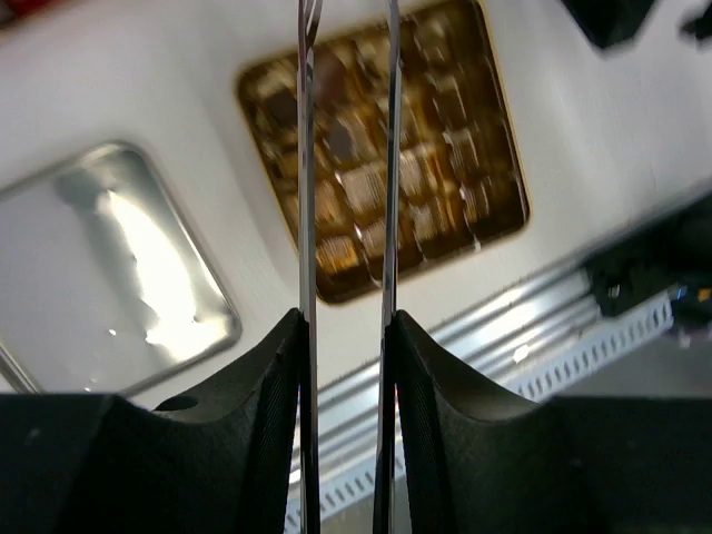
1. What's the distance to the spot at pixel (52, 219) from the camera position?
around 33.1 cm
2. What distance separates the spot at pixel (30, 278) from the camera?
around 33.9 cm
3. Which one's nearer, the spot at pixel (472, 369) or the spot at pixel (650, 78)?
the spot at pixel (472, 369)
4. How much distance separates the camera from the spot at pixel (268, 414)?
around 8.0 cm
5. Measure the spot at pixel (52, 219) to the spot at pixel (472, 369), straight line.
around 35.5 cm
